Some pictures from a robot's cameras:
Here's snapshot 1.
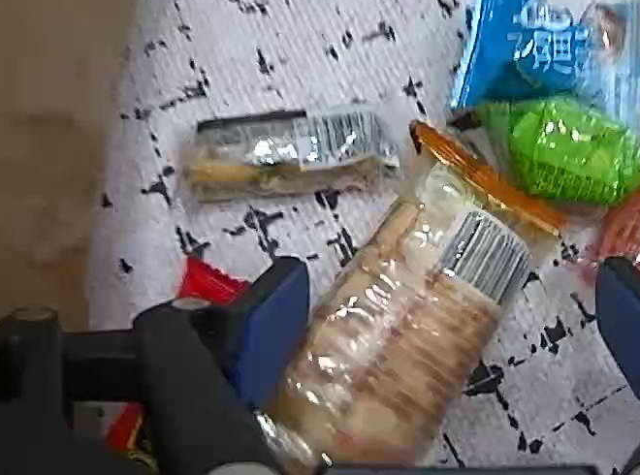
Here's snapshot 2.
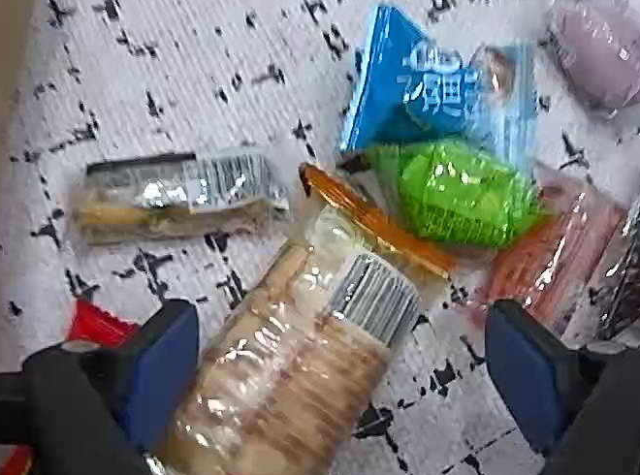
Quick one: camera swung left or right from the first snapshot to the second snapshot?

Right.

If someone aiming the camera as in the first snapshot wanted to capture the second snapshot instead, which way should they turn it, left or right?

Right.

